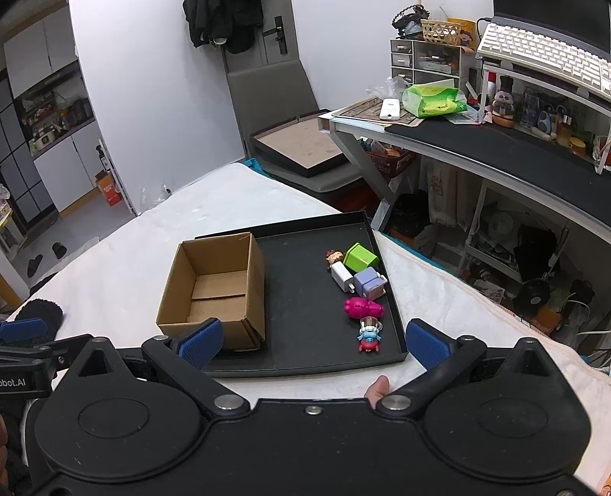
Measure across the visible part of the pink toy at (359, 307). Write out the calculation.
Actual size ~ 6.5 cm
Edge pixels: (343, 307), (382, 308)
Apparent size = sqrt((382 - 343)**2 + (308 - 307)**2) = 39 px
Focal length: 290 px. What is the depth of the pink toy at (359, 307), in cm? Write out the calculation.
Distance = focal length * actual size / apparent size = 290 * 6.5 / 39 = 48.3 cm
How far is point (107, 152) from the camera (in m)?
1.37
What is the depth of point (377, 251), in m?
0.55
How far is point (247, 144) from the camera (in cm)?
107.4
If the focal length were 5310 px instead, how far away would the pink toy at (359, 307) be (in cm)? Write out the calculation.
Distance = focal length * actual size / apparent size = 5310 * 6.5 / 39 = 885.0 cm
